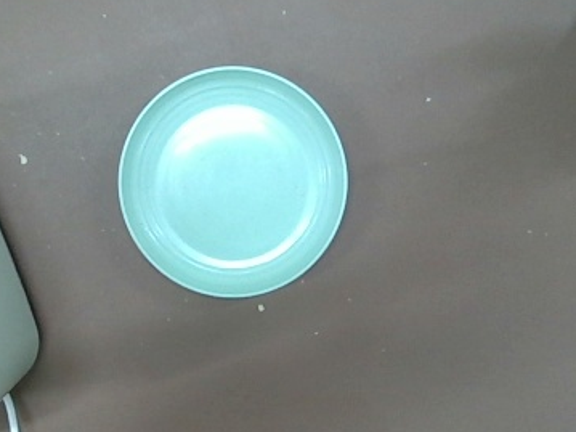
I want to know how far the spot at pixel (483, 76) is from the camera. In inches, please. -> 22.8 inches.
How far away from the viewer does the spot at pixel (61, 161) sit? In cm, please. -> 54.5 centimeters.
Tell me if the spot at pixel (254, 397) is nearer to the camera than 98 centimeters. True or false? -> True.
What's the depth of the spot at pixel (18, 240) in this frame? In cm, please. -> 54.6 centimeters.
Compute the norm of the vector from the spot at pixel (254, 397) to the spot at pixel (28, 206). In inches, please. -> 10.8 inches.
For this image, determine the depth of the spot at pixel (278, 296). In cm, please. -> 57.6 centimeters.
